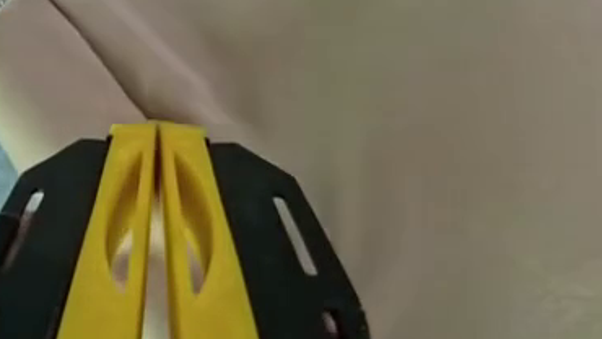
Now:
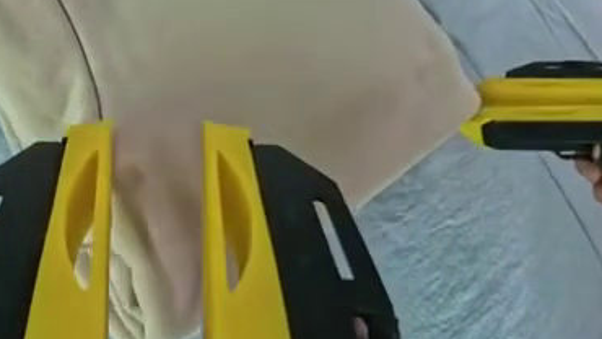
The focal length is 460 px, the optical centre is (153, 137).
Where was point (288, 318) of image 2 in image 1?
on the gripper
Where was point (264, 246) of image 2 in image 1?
moved
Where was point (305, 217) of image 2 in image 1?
on the gripper
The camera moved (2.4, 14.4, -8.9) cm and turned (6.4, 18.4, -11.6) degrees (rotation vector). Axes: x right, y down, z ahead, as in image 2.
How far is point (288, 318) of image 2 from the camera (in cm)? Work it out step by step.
Same point in image 1: it moves with the camera, so can't triangulate
Estimated depth: about 7.3 cm
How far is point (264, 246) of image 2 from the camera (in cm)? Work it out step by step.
Same point in image 1: it moved, so can't triangulate
Estimated depth: about 8.6 cm
